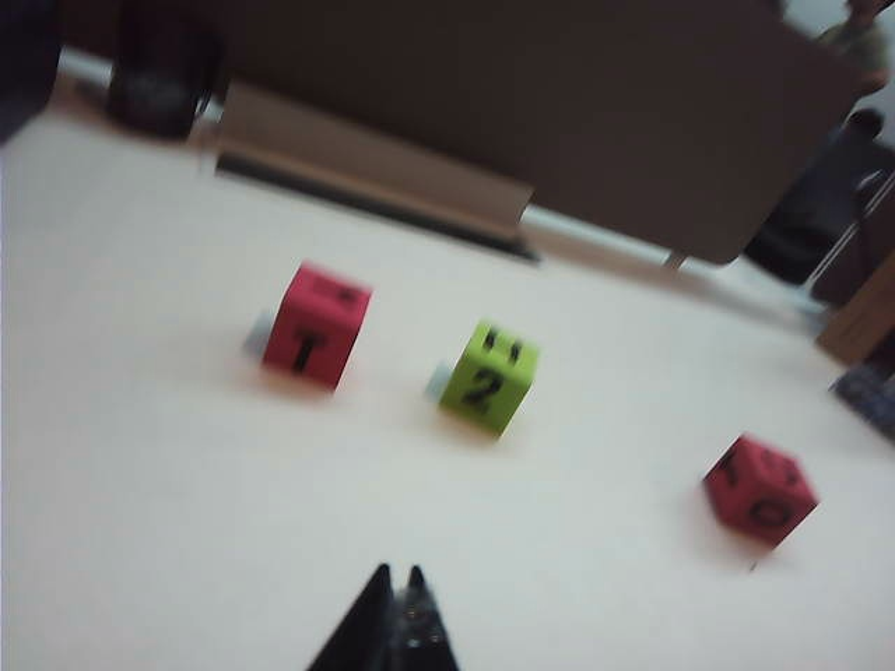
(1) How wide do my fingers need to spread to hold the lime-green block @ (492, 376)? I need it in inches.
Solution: Just about 2.0in.
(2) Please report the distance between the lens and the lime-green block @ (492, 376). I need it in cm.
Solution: Roughly 42.5cm.
